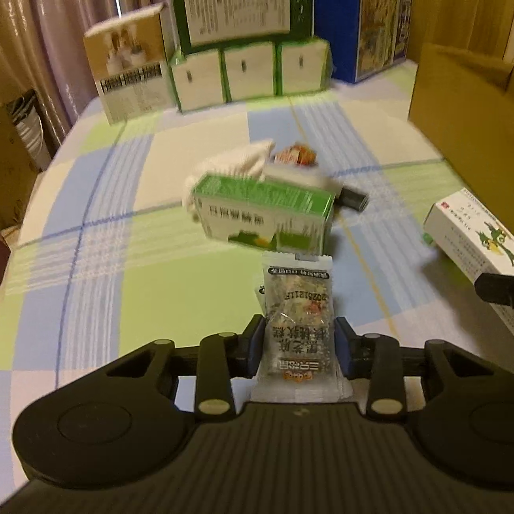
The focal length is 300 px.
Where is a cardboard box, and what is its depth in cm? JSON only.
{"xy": [274, 216], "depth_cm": 22.2}
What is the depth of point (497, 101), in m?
0.22
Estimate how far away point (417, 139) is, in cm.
37.3
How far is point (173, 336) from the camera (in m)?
0.21
